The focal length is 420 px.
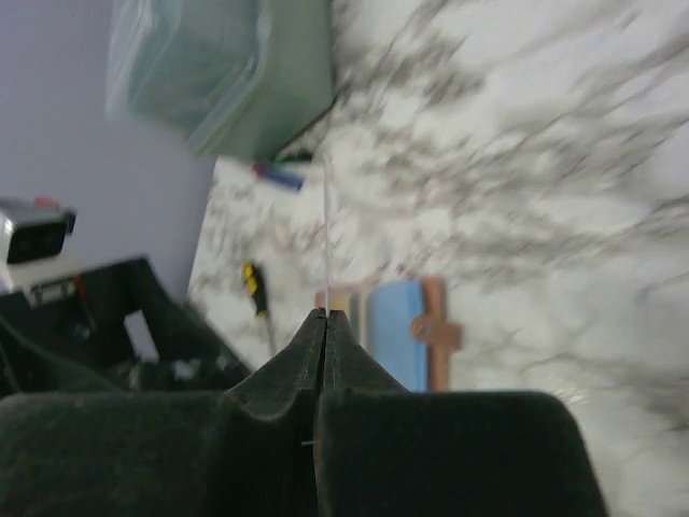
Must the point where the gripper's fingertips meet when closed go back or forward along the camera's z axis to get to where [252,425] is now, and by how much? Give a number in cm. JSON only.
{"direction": "back", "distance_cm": 10.7}

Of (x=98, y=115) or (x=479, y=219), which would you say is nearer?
(x=479, y=219)

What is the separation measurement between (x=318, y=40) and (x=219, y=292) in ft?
1.360

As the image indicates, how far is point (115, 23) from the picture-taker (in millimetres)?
504

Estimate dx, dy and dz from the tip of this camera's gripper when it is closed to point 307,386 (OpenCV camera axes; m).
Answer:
(-0.002, 0.004, -0.069)

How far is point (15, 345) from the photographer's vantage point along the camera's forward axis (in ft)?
0.937

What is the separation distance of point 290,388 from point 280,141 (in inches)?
20.68

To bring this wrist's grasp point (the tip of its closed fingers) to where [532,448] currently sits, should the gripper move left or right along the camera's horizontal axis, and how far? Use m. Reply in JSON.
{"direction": "right", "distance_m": 0.019}

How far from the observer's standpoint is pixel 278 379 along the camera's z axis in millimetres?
85

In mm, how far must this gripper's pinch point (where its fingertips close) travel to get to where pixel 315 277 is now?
347

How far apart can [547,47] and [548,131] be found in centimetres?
6.5

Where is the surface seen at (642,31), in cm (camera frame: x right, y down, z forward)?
(18.3, -14.3, 26.0)

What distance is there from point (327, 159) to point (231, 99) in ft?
0.410

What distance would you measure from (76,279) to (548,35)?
411 millimetres

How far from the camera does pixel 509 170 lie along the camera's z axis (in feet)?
1.046

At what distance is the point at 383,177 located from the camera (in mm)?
425

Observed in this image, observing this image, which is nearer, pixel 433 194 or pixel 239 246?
pixel 433 194

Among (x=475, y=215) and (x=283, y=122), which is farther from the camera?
(x=283, y=122)

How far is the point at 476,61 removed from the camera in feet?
1.162

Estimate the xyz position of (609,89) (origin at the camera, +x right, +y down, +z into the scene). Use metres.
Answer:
(0.170, -0.111, 0.270)

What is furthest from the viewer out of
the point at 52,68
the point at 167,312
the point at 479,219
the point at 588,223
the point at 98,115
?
the point at 98,115

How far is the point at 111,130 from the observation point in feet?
2.335

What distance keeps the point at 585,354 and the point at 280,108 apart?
1.305 feet

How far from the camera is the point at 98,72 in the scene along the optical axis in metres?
0.679

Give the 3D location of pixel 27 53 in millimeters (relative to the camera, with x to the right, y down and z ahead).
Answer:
(-479, -311, 623)

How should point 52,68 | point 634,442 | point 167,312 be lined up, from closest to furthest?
point 634,442 < point 167,312 < point 52,68

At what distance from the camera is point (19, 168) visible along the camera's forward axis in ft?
2.144
